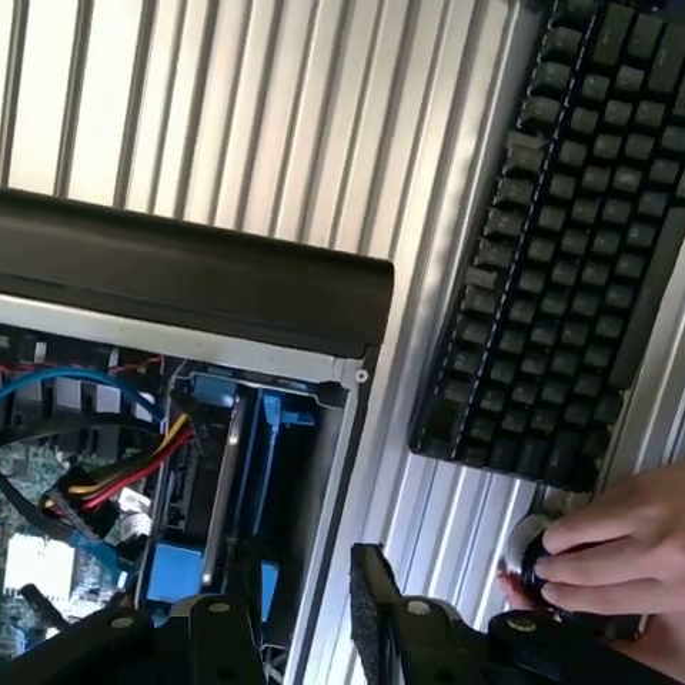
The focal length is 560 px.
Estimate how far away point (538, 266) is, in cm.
33.8
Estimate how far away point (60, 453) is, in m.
0.373
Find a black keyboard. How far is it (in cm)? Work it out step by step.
Position in the image: (612, 141)
Edge pixels: (487, 216), (668, 278)
Apparent size = √((668 - 487)² + (278 - 216)²) = 191 px
Real size ≈ 11.8 cm
Distance = focal length × real size / apparent size = 560 × 11.8 / 191 = 34.6 cm
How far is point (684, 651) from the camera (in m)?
0.366
